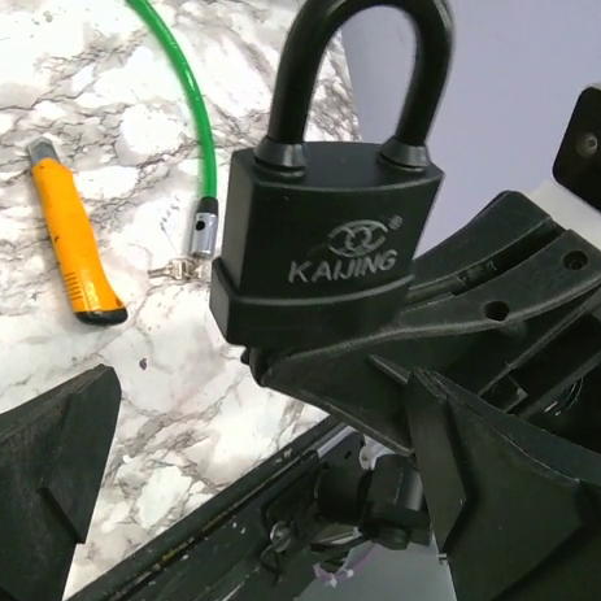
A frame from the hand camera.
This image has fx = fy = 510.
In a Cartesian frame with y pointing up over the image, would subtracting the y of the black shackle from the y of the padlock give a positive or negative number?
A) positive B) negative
B)
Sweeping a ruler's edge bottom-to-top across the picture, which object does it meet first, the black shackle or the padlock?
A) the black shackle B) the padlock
B)
